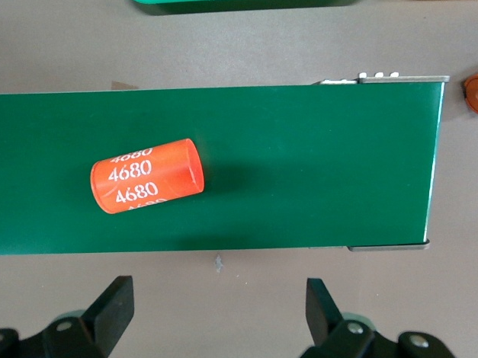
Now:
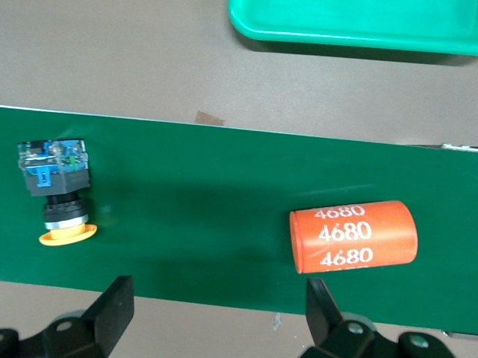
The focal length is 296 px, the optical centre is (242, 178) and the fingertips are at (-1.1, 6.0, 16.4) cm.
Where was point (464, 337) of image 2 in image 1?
[363, 249]
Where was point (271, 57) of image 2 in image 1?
[170, 20]
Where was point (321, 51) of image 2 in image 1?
[215, 7]
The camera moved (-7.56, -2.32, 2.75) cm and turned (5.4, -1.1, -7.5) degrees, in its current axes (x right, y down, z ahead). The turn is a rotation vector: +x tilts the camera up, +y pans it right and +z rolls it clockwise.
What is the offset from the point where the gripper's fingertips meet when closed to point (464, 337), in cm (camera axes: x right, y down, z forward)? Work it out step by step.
In image 1: (363, 249)
Lens distortion: small
Without the rotation = (363, 249) rotated by (-5.4, 1.1, 7.5) degrees = (361, 296)
Disparity in x = 361 − 464 = -103 px
Pixels from centre = 361 − 242 = 119 px
Depth = (focal length × move right − pixels from centre × move ahead) / disparity = (296 × (-7.56) − 119 × 2.75) / (-103) = (-2237.76 − 327.25) / (-103) = -2565.01 / (-103) = 24.9 cm
Right of the camera ≈ 18.9 cm
Down from the camera ≈ 13.5 cm
Offset = (right, down, depth) − fingertips = (18.9, 13.5, 24.9) − (-1.1, 6.0, 16.4) = (20.0, 7.5, 8.5) cm
If I closed now, would that point be between the fingertips? no
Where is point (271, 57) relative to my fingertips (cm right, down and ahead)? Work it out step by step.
In image 1: (170, 20)
Lens distortion: small
Without the rotation = (170, 20) rotated by (-5.4, 1.1, 7.5) degrees = (197, 48)
Disparity in x = 197 − 271 = -74 px
Pixels from centre = 197 − 242 = -45 px
Depth = (focal length × move right − pixels from centre × move ahead) / disparity = (296 × (-7.56) − (-45) × 2.75) / (-74) = (-2237.76 − (-123.75)) / (-74) = -2114.01 / (-74) = 28.6 cm
Right of the camera = (x − centre x) × depth / focal length = (271 − 242) × 28.6 / 296 = 2.8 cm
Down from the camera = (y − centre y) × depth / focal length = (57 − 178) × 28.6 / 296 = -11.7 cm
Offset = (right, down, depth) − fingertips = (2.8, -11.7, 28.6) − (-1.1, 6.0, 16.4) = (3.9, -17.7, 12.2) cm
If I closed now, would that point be between the fingertips? no
